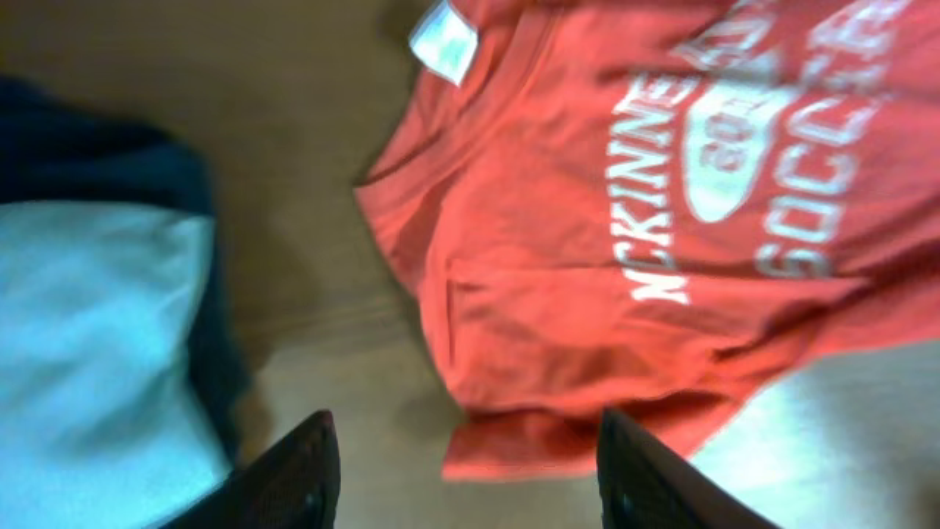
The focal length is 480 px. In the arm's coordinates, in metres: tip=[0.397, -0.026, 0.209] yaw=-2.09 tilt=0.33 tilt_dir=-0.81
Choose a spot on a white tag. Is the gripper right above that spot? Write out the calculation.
White tag: at (442, 41)
Where the gripper would land: (437, 270)
Gap right in the image ≈ 0.002 m
Gap up in the image ≈ 0.139 m
Image right, in the arm's axes = (cos(yaw), sin(yaw)) = (cos(-2.09), sin(-2.09)) = (-0.496, -0.868)
Image up, in the arm's axes = (-sin(yaw), cos(yaw)) = (0.868, -0.496)
Move = gap right × image right + gap up × image up = 0.002 × (-0.496, -0.868) + 0.139 × (0.868, -0.496) = (0.120, -0.071) m
Target = tip + move = (0.397, -0.026) + (0.120, -0.071) = (0.517, -0.097) m
Length of the move = √(0.120² + (-0.071)²) = 0.139 m
Lined up (within 0.02 m)? 0.139 ≥ 0.02, so no
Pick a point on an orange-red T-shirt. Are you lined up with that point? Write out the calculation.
Orange-red T-shirt: at (651, 203)
Where the gripper would land: (437, 270)
Gap right in the image ≈ 0.144 m
Gap up in the image ≈ 0.046 m
Image right, in the arm's axes = (cos(yaw), sin(yaw)) = (cos(-2.09), sin(-2.09)) = (-0.496, -0.868)
Image up, in the arm's axes = (-sin(yaw), cos(yaw)) = (0.868, -0.496)
Move = gap right × image right + gap up × image up = 0.144 × (-0.496, -0.868) + 0.046 × (0.868, -0.496) = (-0.031, -0.148) m
Target = tip + move = (0.397, -0.026) + (-0.031, -0.148) = (0.366, -0.174) m
Length of the move = √((-0.031)² + (-0.148)²) = 0.151 m
Lined up (within 0.02 m)? 0.151 ≥ 0.02, so no
